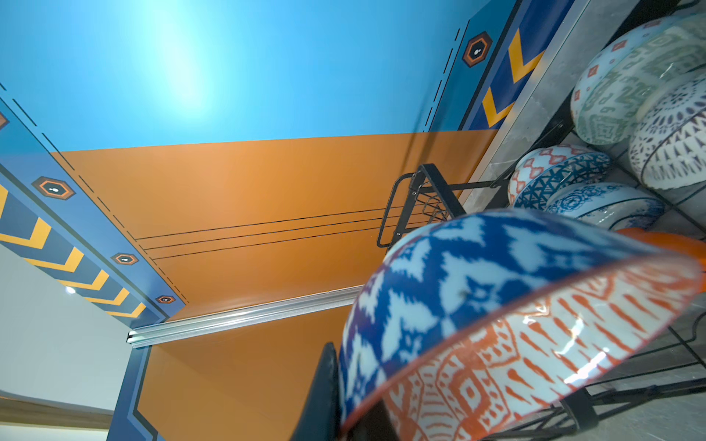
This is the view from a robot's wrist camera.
Seen from the camera, of pixel (541, 91) and pixel (360, 358) the further one is pixel (541, 91).
When pixel (115, 86) and pixel (389, 277) are compared by distance to the camera, the closer is pixel (389, 277).
When pixel (335, 242) and pixel (513, 215) are compared by distance to the camera, the closer is pixel (513, 215).
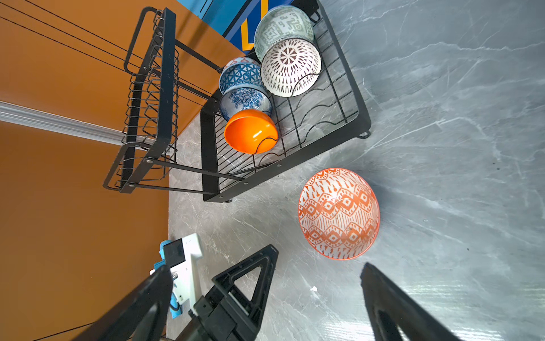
Seen from the camera, of pixel (320, 237) and pixel (305, 142) the further one is pixel (305, 142).
When pixel (71, 162) and pixel (361, 296) are compared by distance to the camera, the closer is pixel (361, 296).
When pixel (77, 59) and pixel (287, 288) are compared by distance to the camera, the closer is pixel (287, 288).
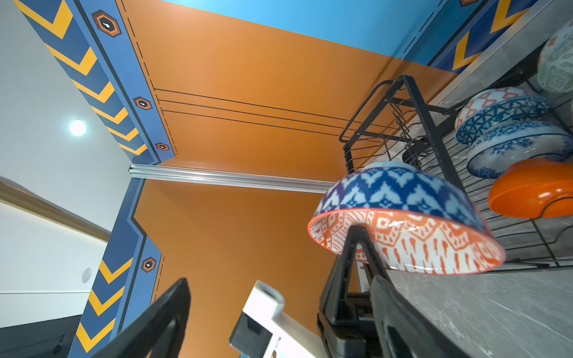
Seen from the camera, of pixel (389, 26) and pixel (482, 138) the further one is pixel (389, 26).
When pixel (397, 243) and pixel (484, 58) are compared by distance to the camera, the closer is pixel (397, 243).
When pixel (397, 44) and pixel (258, 279) are compared by distance to the camera, the closer is pixel (397, 44).
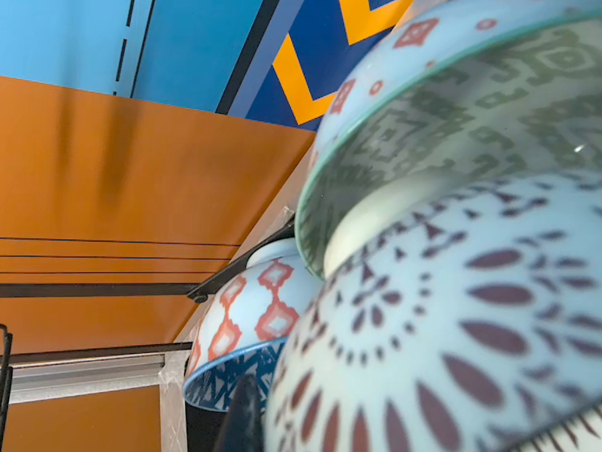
Seen from the camera, of pixel (450, 3) and pixel (100, 415) the further one is pixel (100, 415).
When pixel (567, 238) and pixel (172, 248) are compared by distance to the camera, the closer is pixel (567, 238).
When pixel (8, 161) and pixel (151, 309) are compared by distance to the camera, the closer is pixel (8, 161).
